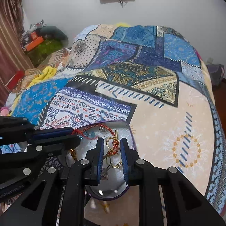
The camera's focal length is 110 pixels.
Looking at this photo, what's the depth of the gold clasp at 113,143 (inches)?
5.2
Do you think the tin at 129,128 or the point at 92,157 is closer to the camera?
point at 92,157
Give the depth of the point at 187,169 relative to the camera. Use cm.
11.2
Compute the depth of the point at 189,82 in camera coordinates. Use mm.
213
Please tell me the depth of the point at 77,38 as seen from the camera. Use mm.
513
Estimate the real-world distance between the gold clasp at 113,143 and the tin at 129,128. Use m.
0.027
